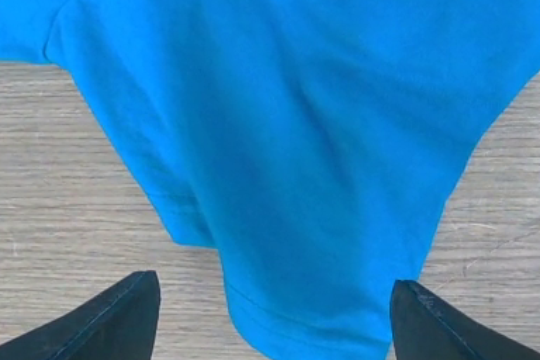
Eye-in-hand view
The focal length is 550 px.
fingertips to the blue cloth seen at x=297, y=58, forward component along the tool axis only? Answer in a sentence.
The forward distance from the fingertips along the approach axis to the blue cloth seen at x=297, y=58 is 92 mm.
